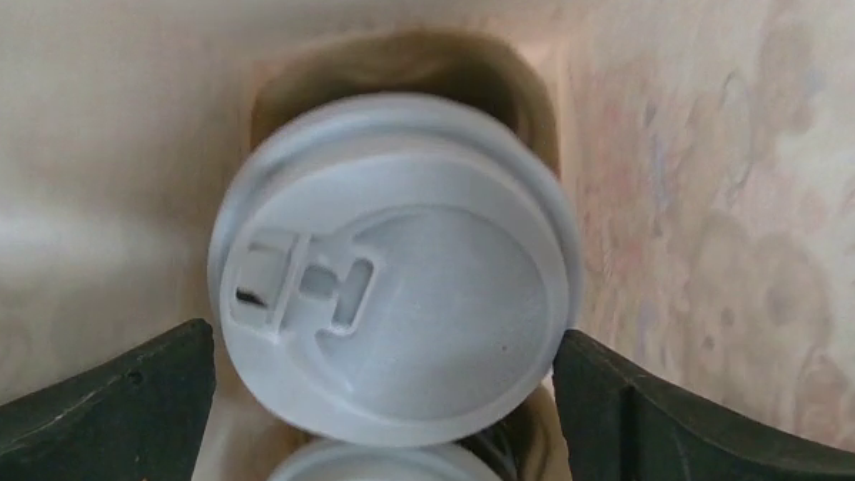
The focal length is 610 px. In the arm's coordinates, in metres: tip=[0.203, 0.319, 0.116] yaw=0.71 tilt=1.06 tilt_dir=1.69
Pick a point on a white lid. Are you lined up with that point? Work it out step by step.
White lid: at (393, 271)
Going straight down, the gripper lands at: (382, 336)
Error right in the image ≈ -0.010 m
Error up in the image ≈ 0.017 m
Image right, in the arm's axes = (cos(yaw), sin(yaw)) = (cos(0.71), sin(0.71)) = (0.758, 0.652)
Image up, in the arm's axes = (-sin(yaw), cos(yaw)) = (-0.652, 0.758)
Move = error right × image right + error up × image up = -0.010 × (0.758, 0.652) + 0.017 × (-0.652, 0.758) = (-0.019, 0.006) m
Goal = tip + move = (0.203, 0.319) + (-0.019, 0.006) = (0.184, 0.325) m
Distance to move = √((-0.019)² + 0.006²) = 0.01992 m
Lined up (within 0.02 m)? 0.01992 < 0.02, so yes
